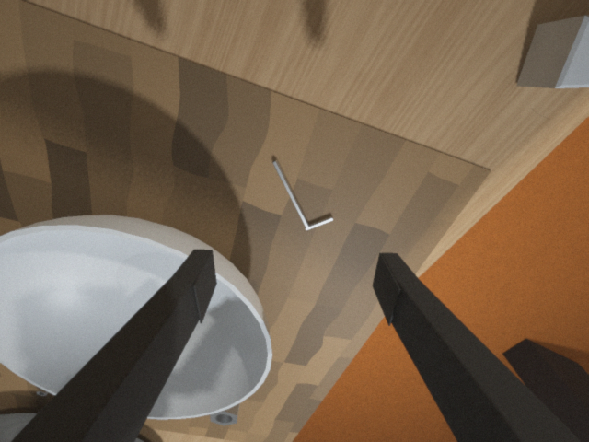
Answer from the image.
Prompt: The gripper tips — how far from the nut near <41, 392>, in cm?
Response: 41.1

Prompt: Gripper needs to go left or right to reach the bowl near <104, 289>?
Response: left

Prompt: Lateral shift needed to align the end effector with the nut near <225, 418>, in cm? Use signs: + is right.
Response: -8.5

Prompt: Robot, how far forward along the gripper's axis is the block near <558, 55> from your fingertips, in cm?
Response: 5.7

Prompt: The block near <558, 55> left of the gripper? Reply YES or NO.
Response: NO

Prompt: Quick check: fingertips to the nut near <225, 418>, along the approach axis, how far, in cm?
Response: 8.6

